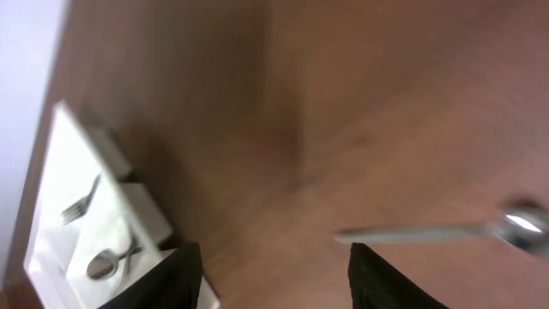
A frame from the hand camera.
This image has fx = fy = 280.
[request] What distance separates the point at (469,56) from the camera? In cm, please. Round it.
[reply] 16 centimeters
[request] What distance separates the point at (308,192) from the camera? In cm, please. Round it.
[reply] 23 centimeters
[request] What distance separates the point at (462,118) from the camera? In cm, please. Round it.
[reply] 17 centimeters
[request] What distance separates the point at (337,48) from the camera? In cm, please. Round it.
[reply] 20 centimeters
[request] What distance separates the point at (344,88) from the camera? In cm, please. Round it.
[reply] 20 centimeters
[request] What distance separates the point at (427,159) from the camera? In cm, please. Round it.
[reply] 18 centimeters
